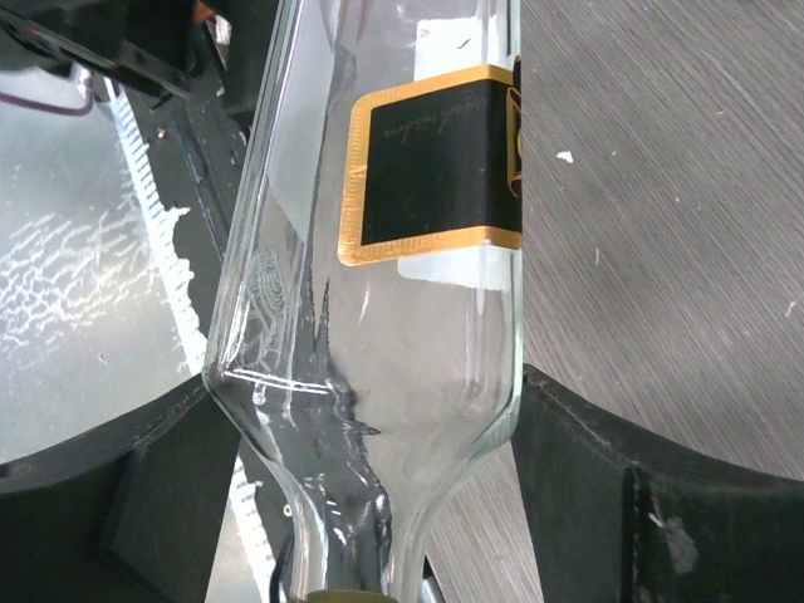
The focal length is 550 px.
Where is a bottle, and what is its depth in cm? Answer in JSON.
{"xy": [366, 329], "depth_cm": 10.7}
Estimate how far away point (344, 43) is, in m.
0.128
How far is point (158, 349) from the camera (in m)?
0.463
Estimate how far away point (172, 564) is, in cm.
9.9
